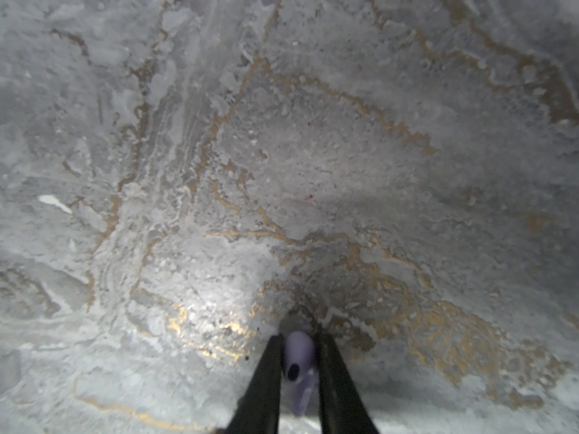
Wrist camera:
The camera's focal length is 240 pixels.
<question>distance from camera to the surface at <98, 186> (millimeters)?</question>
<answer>101 mm</answer>
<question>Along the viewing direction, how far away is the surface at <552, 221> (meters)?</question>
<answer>0.085 m</answer>
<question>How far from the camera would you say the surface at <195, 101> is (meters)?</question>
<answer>0.094 m</answer>
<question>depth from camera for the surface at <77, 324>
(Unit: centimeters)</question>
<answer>10.7 cm</answer>
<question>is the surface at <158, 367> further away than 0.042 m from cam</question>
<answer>yes</answer>
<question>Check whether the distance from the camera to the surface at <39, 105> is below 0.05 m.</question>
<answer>no</answer>
